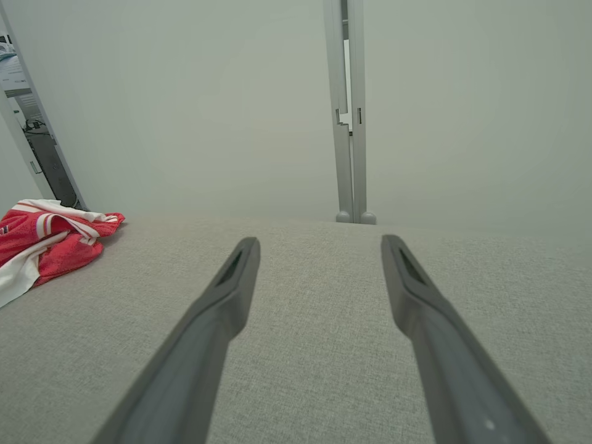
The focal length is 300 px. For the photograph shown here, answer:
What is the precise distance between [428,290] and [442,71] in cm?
65.2

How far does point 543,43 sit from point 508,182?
266 mm

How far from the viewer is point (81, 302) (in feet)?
1.20

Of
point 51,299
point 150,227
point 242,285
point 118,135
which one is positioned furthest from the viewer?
point 118,135

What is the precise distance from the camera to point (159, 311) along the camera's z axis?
32.8cm

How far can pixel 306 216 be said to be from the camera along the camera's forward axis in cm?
85.1

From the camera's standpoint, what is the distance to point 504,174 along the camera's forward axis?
24.82 inches

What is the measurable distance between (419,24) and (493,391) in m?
0.69

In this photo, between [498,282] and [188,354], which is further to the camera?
[498,282]

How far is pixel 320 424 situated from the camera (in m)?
0.20

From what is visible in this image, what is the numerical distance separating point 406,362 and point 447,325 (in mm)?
190

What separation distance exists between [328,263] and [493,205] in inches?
20.18

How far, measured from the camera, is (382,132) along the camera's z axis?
0.68 meters

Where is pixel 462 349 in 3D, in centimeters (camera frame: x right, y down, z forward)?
(3.6, 2.8, 6.4)

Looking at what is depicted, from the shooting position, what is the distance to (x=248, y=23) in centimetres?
68.3

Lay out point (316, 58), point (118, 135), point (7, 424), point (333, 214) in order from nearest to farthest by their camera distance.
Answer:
point (7, 424) < point (316, 58) < point (333, 214) < point (118, 135)

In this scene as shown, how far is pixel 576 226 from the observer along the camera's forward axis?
24.49 inches

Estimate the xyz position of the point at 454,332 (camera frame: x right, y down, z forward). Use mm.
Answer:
(37, 25, 68)

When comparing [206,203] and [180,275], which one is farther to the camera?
[206,203]

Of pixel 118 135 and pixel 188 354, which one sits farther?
pixel 118 135

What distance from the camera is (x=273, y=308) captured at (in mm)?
306

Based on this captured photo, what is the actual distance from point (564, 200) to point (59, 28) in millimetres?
1360

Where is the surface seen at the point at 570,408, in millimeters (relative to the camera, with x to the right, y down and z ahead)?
(180, 123, 185)
